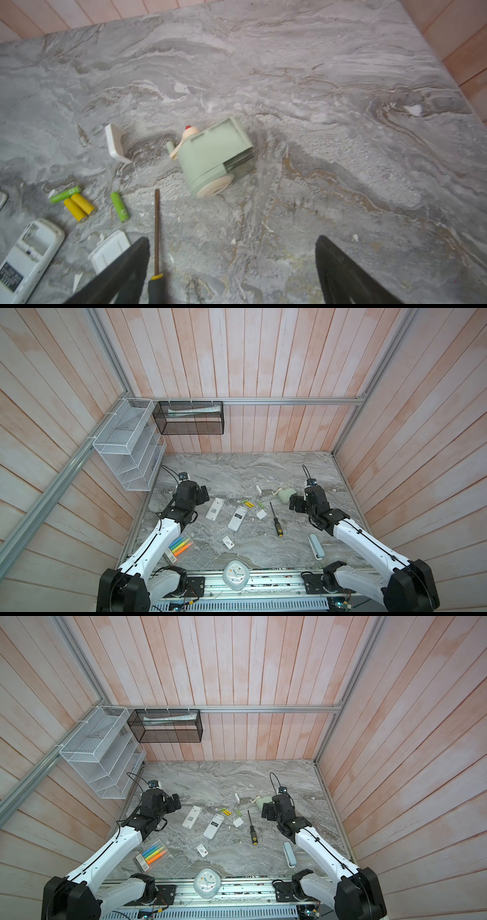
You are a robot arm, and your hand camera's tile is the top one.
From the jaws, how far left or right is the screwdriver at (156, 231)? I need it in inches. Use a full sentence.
Centering the tool tip on the screwdriver at (156, 231) calls for a sideways translation of 3.7 in left.
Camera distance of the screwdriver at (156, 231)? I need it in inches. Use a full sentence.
Seen from the camera, the screwdriver at (156, 231) lies at a depth of 8.7 in.
